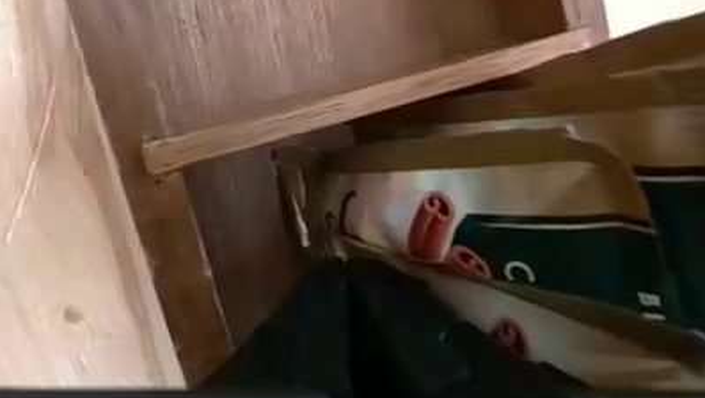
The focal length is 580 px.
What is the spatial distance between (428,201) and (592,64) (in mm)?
31

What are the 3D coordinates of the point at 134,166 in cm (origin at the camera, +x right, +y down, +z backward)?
(-4.4, -0.7, -11.0)

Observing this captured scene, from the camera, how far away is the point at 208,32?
11.0 centimetres

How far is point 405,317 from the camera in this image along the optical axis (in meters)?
0.078

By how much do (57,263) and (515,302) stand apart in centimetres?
8.5

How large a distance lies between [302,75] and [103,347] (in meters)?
0.070

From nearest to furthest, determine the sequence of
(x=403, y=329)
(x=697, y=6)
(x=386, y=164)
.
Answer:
(x=403, y=329)
(x=386, y=164)
(x=697, y=6)

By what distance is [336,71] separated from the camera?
12.1 cm

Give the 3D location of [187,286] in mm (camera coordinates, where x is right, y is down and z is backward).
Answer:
(-33, 17, -112)

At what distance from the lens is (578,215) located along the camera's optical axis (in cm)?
8.3

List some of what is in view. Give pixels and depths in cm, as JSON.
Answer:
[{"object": "pale tea sachet", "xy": [515, 249], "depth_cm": 8.8}]

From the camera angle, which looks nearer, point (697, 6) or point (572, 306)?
point (572, 306)

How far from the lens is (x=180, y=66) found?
0.358ft

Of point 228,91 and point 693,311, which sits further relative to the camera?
point 228,91

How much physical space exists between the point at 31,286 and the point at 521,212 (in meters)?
0.091

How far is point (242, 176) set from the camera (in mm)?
117

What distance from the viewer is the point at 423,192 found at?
9.6cm

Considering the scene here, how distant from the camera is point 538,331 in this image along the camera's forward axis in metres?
0.088
